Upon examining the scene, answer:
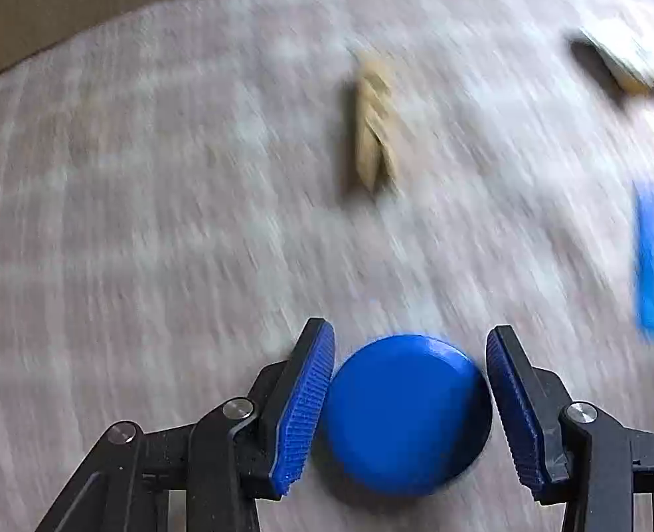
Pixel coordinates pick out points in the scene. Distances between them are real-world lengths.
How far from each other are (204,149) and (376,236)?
0.07 m

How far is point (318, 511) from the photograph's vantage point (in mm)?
109

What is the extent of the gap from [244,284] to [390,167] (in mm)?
61

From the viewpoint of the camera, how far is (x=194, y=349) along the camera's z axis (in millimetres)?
124

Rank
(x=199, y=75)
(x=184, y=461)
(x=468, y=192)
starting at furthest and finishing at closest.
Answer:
(x=199, y=75) > (x=468, y=192) > (x=184, y=461)

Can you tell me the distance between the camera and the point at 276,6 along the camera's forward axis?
16.0cm

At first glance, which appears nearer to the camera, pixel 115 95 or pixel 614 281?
pixel 614 281

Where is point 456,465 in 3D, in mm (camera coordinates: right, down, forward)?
(32, 55, 98)

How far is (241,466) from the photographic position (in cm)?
7.3

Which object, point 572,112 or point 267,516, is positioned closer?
point 267,516

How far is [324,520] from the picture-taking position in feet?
0.36

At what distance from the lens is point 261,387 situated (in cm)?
9.6

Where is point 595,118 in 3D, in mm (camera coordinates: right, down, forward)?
(112, -61, 136)

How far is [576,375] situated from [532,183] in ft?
0.23

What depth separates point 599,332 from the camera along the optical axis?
11.5 cm

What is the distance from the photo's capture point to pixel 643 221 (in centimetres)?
12.3

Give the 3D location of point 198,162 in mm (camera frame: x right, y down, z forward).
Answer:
(-48, -36, 141)

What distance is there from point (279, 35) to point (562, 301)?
154 mm

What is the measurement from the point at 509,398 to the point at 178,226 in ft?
0.38

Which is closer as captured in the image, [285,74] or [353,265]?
[353,265]

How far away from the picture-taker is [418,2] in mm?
156

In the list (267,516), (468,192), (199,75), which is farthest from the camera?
(199,75)

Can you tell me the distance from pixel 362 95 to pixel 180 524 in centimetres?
16.2
